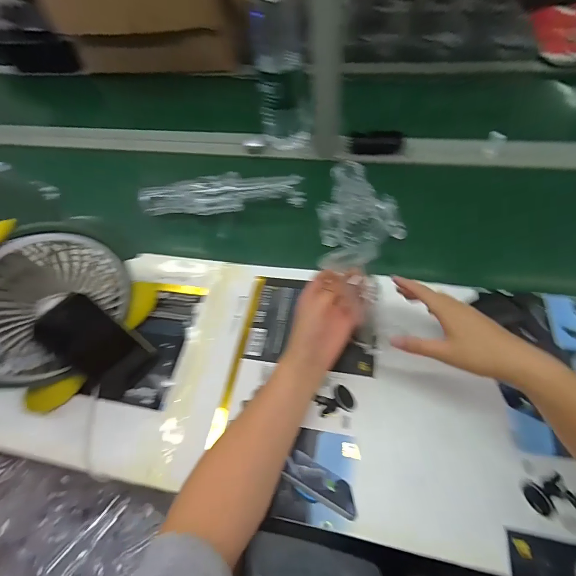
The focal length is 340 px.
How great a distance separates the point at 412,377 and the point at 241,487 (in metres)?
0.24

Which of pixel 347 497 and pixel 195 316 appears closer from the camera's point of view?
pixel 347 497

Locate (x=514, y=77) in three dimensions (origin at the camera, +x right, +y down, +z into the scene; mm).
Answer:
(654, -610, 970)

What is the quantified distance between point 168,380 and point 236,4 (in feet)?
2.98

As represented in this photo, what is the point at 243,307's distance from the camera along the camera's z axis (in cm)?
51.9

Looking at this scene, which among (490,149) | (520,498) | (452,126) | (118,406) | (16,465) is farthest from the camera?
(452,126)

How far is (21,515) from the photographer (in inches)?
20.58

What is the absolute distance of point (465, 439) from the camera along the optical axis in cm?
39.1

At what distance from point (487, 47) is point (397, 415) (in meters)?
0.97

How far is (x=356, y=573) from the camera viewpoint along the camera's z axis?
46.4 centimetres

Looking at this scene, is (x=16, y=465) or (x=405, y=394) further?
(x=16, y=465)

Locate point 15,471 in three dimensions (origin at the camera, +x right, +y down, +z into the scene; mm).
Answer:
(-413, 278, 509)

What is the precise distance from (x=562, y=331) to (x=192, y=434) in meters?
0.51

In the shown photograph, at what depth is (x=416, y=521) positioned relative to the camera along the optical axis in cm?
40.6

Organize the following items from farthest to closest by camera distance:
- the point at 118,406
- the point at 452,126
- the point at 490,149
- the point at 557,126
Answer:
the point at 452,126, the point at 557,126, the point at 490,149, the point at 118,406

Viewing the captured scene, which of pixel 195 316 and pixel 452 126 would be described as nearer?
pixel 195 316

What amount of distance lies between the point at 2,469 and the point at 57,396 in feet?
0.52

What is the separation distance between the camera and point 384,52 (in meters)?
0.93

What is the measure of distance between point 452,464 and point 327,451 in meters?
0.15

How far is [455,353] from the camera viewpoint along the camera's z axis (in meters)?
0.35

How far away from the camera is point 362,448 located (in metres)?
0.46

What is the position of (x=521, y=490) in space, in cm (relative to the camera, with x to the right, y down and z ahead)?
(25.0, 21.7, 36.0)

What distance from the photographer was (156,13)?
2.738 ft
